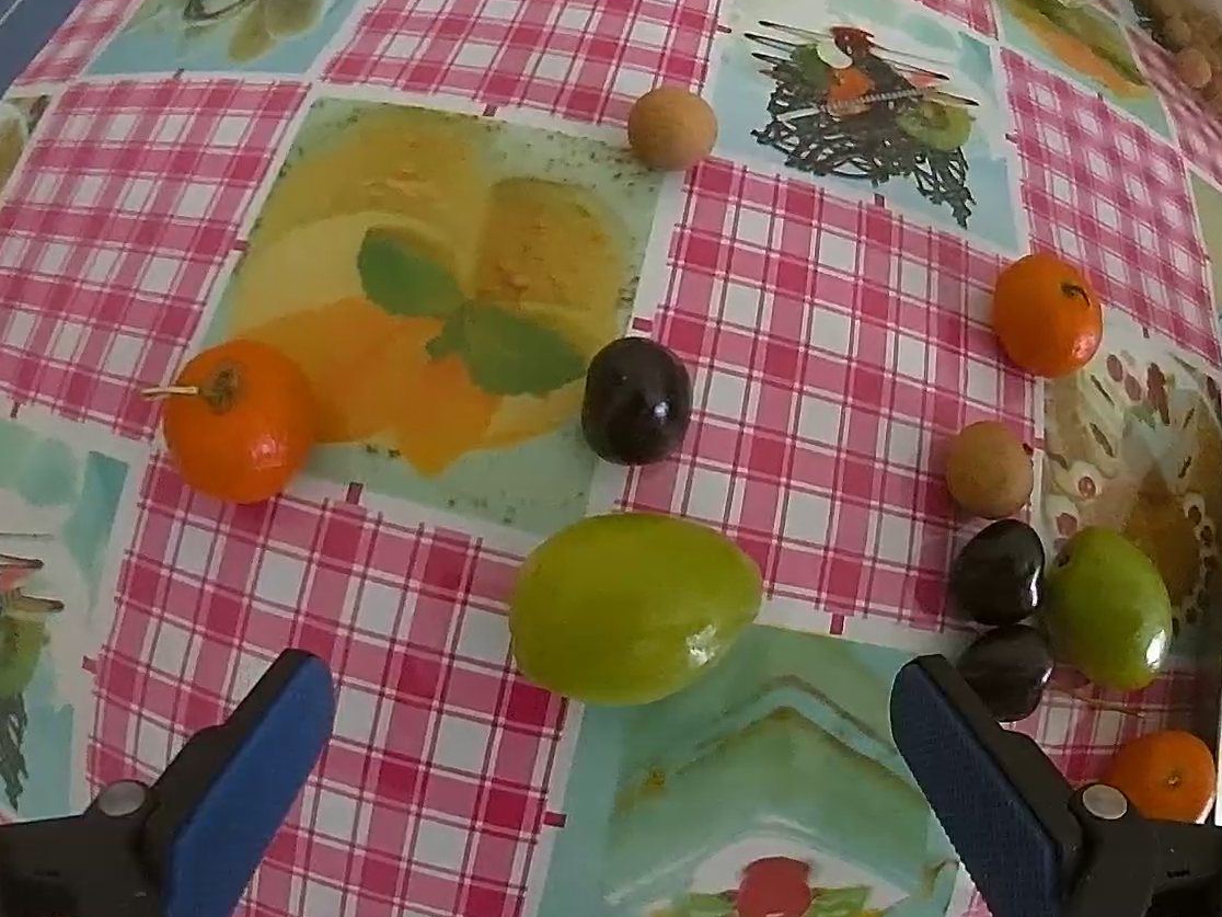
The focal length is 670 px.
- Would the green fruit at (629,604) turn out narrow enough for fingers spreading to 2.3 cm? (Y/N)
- N
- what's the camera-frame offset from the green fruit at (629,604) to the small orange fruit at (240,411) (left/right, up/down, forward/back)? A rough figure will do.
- 8 cm left, then 4 cm up, then 0 cm forward
